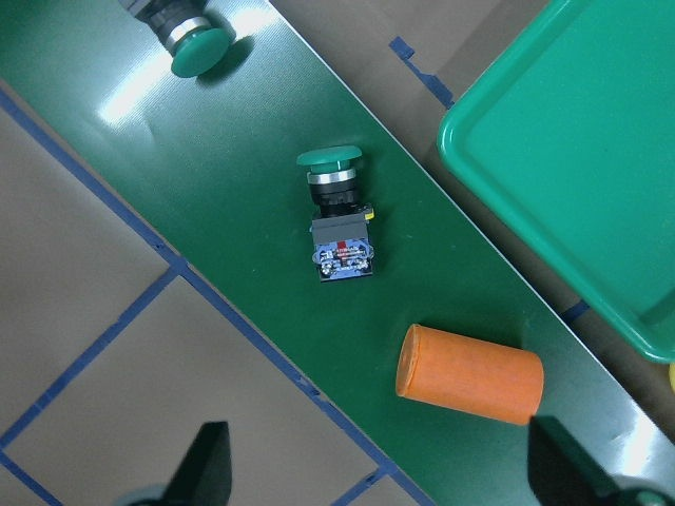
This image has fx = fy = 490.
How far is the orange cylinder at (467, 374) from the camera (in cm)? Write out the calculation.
Real size ≈ 8.8 cm
Opposite edges: (400, 358), (541, 392)
Apparent size = √((541 − 400)² + (392 − 358)²) = 145 px
Depth = focal length × real size / apparent size = 490 × 8.8 / 145 = 29.7 cm
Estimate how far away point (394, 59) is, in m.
0.355
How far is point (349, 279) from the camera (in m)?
0.318
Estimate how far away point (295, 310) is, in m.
0.323
